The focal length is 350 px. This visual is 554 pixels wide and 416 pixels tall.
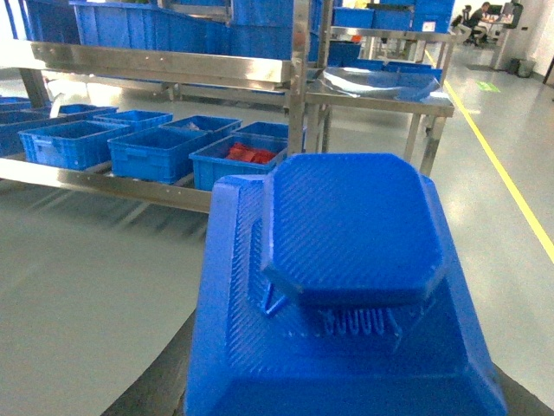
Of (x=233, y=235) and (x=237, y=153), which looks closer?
(x=233, y=235)

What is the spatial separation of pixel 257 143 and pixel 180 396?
71.69 inches

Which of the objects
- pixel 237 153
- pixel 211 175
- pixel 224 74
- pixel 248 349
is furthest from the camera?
pixel 237 153

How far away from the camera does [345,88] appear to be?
141.3 centimetres

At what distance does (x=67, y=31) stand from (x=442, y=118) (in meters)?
1.530

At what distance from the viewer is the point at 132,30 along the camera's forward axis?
1.279 m

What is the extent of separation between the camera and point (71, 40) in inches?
57.18

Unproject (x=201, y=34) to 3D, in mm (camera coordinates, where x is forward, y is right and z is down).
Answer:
(1643, -401, -859)

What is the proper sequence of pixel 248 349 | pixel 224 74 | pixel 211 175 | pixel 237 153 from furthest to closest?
pixel 237 153 → pixel 211 175 → pixel 224 74 → pixel 248 349

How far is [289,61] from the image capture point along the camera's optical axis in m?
1.232

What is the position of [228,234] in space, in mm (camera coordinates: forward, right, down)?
(71, -12, 4)

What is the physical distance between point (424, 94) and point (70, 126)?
5.766 ft

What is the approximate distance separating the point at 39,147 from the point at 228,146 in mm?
868

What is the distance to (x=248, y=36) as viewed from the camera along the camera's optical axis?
1.603 m

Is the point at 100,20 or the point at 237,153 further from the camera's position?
the point at 237,153

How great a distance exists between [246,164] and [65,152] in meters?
0.876

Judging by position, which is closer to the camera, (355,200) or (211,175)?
(355,200)

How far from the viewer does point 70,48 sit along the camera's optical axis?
4.279 ft

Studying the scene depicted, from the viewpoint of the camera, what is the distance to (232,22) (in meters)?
1.569

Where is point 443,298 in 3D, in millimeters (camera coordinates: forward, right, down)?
(66, 30, 16)

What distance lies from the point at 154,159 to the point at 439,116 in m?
1.178

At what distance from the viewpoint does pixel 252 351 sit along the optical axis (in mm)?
61

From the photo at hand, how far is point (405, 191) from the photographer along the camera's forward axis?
0.065 m
